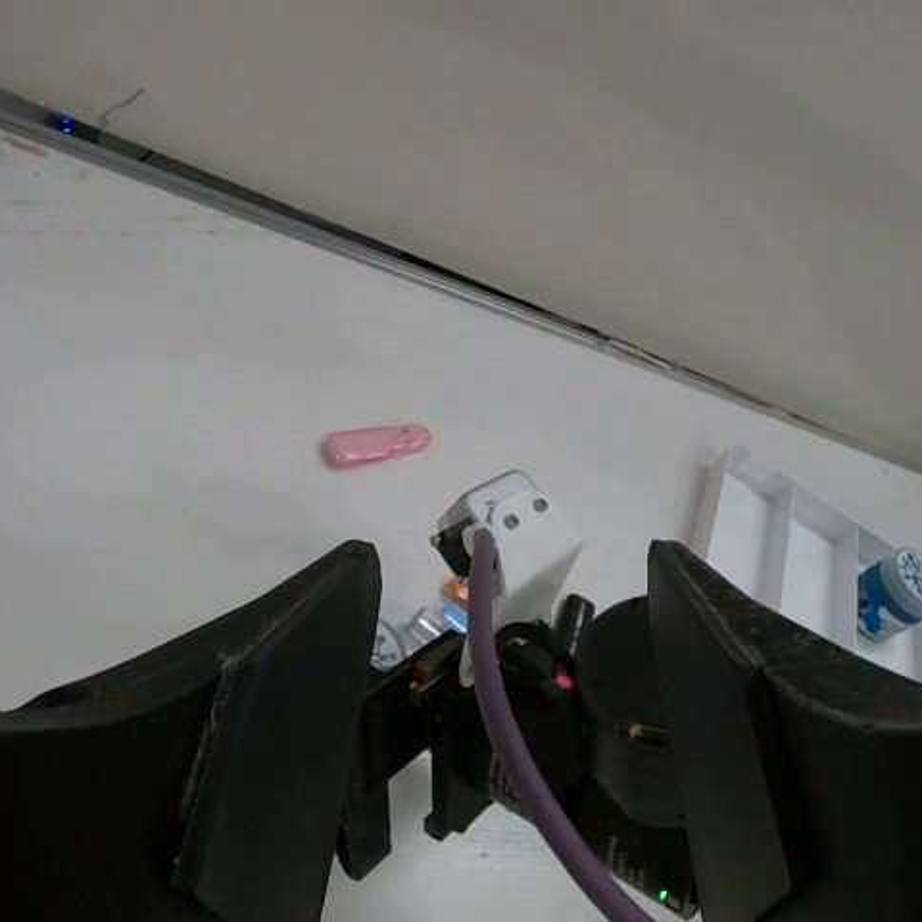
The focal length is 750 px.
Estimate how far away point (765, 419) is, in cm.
85.2
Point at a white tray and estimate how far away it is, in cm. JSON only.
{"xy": [780, 546], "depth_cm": 69.6}
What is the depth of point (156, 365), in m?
0.520
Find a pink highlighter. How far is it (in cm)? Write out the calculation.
Position in the image: (358, 446)
Edges: (323, 452), (432, 438)
Apparent size = √((432 - 323)² + (452 - 438)²) = 110 px
Physical size ≈ 8.7 cm
Depth = focal length × physical size / apparent size = 750 × 8.7 / 110 = 59.3 cm
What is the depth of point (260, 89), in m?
0.590
